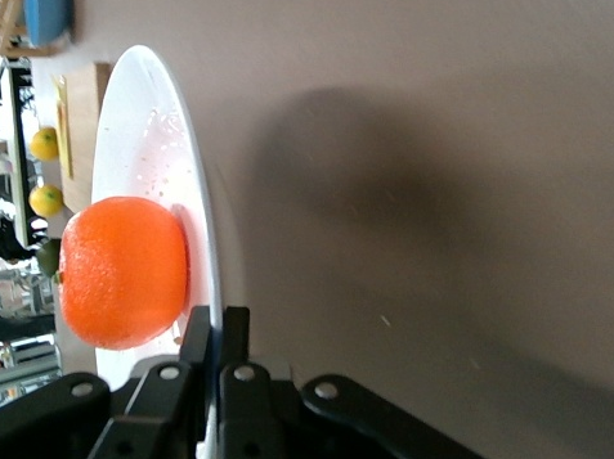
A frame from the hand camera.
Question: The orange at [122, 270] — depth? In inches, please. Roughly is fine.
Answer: Its depth is about 8 in.

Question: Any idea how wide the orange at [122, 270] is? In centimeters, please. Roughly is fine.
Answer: That'd be about 6 cm.

